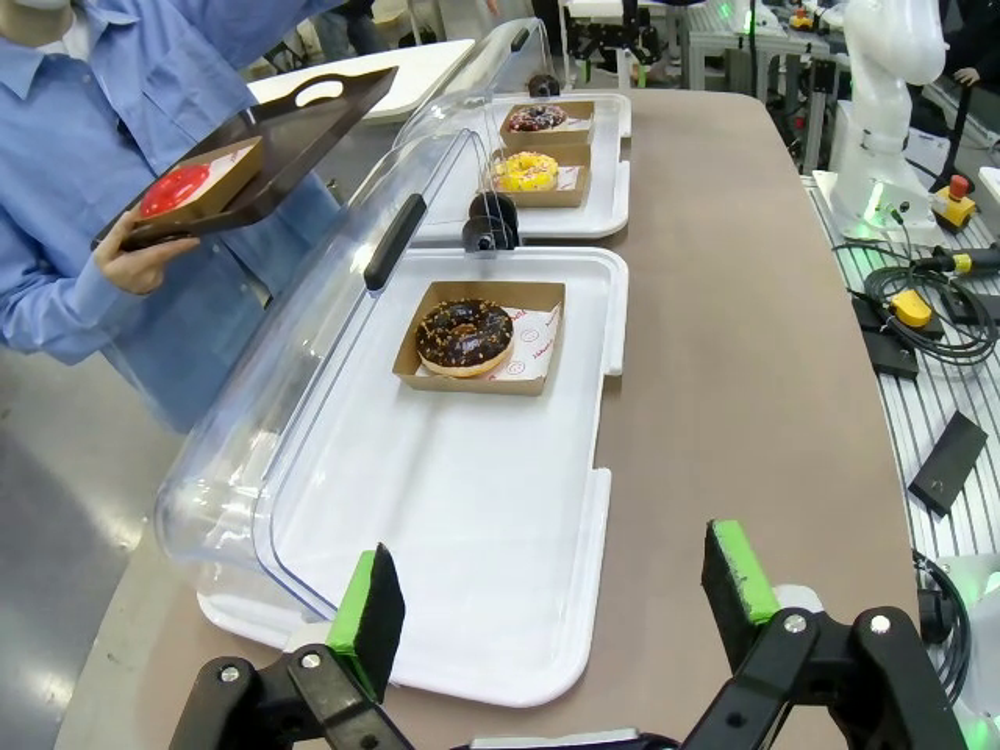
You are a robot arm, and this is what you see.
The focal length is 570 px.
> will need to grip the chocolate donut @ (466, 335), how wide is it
9.0cm or so.
